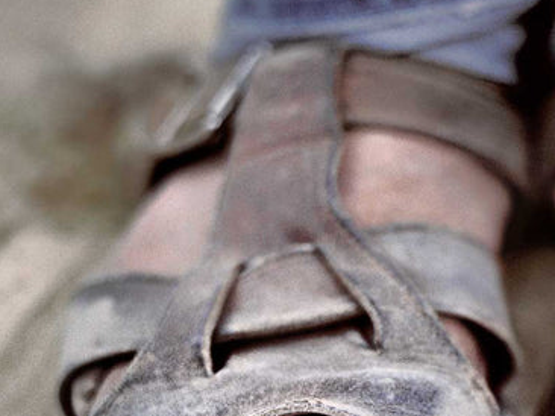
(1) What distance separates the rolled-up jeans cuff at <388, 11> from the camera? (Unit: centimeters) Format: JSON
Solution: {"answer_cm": 48.4}
